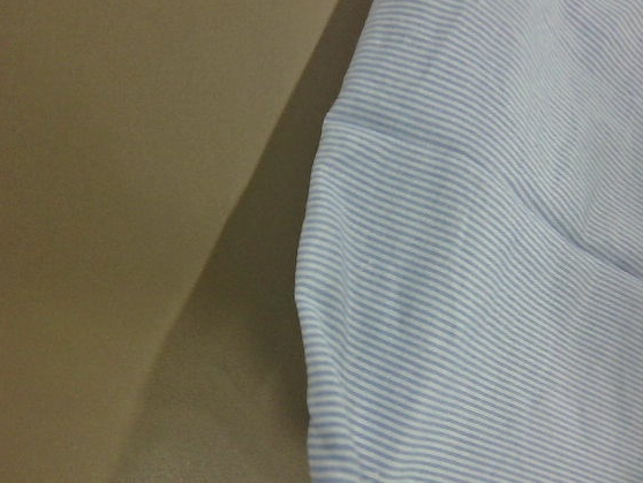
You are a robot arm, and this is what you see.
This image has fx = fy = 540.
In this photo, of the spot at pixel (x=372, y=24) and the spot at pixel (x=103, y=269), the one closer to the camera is the spot at pixel (x=103, y=269).
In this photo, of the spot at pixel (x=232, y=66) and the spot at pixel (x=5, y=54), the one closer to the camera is the spot at pixel (x=5, y=54).
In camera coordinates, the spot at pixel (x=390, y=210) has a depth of 0.200 m.
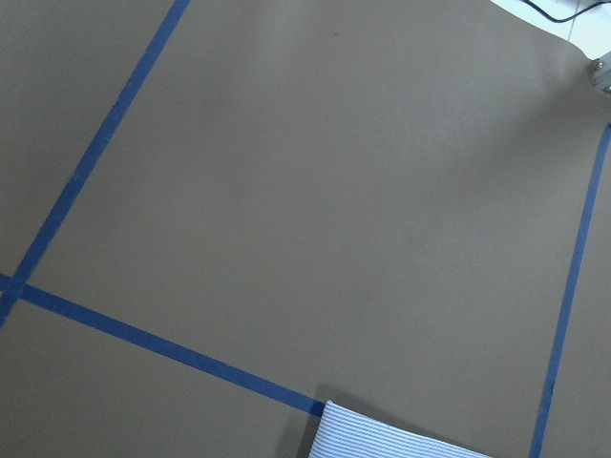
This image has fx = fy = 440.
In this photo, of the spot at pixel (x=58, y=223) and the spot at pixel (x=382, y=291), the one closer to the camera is the spot at pixel (x=58, y=223).
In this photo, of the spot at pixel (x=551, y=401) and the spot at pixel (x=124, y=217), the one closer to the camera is the spot at pixel (x=124, y=217).
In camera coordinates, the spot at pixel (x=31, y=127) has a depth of 0.302 m.
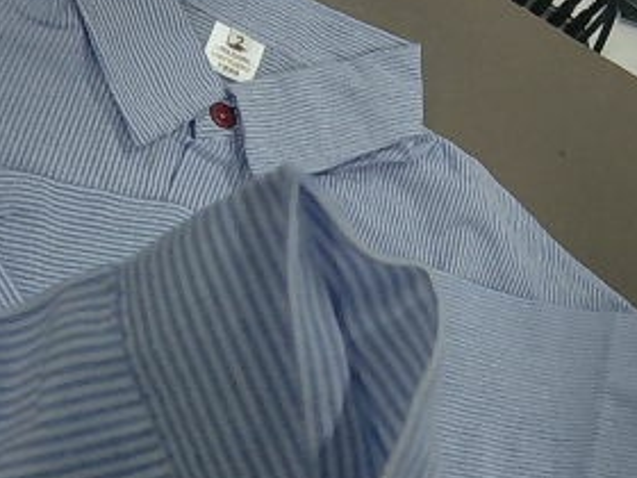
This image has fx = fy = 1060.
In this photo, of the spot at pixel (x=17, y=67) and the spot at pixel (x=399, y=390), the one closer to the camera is the spot at pixel (x=399, y=390).
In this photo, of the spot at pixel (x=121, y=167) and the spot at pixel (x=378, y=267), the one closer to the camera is the spot at pixel (x=378, y=267).
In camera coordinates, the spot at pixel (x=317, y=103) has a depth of 0.484 m.
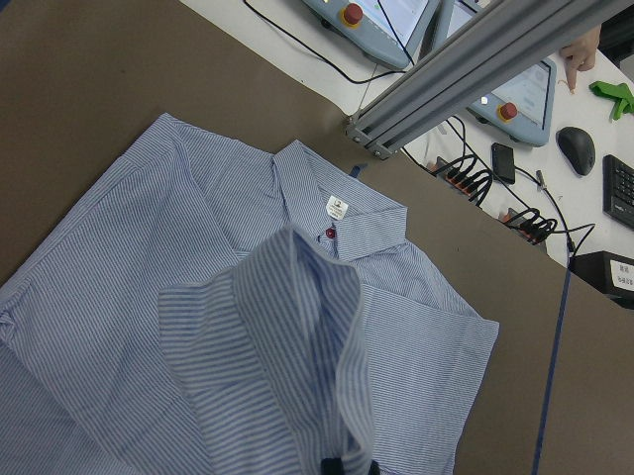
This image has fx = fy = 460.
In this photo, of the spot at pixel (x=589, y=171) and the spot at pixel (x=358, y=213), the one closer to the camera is the spot at pixel (x=358, y=213).
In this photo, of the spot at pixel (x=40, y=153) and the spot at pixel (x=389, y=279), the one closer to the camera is the spot at pixel (x=40, y=153).
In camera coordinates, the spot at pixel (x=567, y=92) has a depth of 1.031 m.
